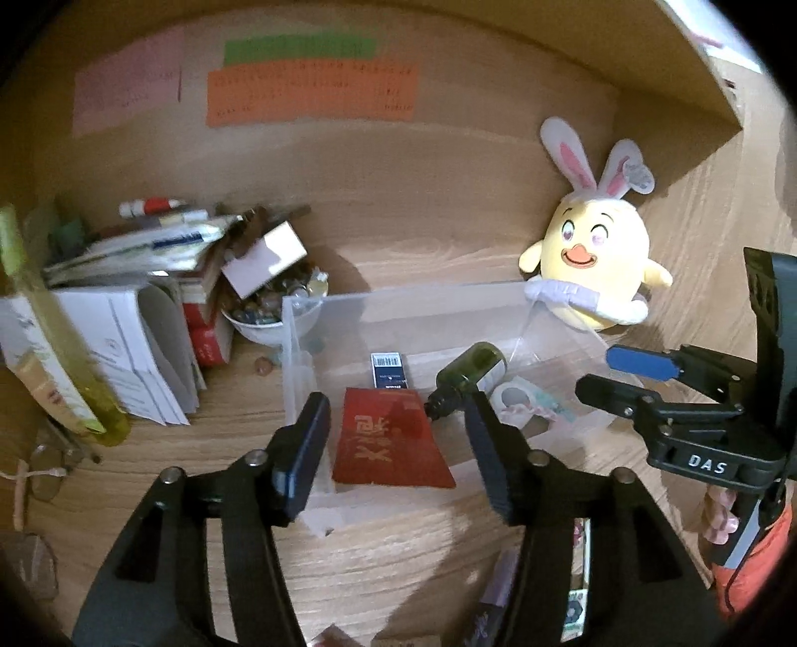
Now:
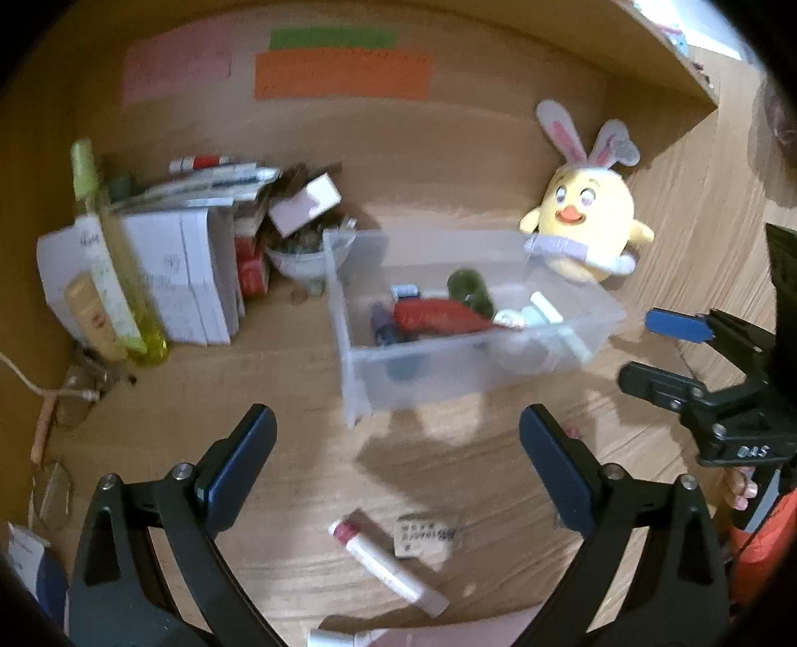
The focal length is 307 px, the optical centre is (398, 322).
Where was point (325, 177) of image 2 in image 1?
[286, 226]
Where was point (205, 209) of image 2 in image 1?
[135, 288]
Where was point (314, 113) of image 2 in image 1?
[277, 141]
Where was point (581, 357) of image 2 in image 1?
[588, 435]
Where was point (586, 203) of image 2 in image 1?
[597, 242]
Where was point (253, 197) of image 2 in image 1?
[191, 265]
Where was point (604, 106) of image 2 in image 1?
[617, 124]
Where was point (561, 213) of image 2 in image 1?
[568, 253]
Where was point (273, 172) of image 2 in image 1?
[218, 228]
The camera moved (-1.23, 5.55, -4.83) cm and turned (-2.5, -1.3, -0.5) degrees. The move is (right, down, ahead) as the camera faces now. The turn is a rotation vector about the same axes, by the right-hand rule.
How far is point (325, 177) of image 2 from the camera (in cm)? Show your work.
Same point in image 1: (286, 226)
Lens distortion: too large to triangulate
Depth ≈ 28.2 cm
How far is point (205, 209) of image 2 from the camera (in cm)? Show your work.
Same point in image 1: (135, 288)
Lens distortion: too large to triangulate
Depth ≈ 18.5 cm
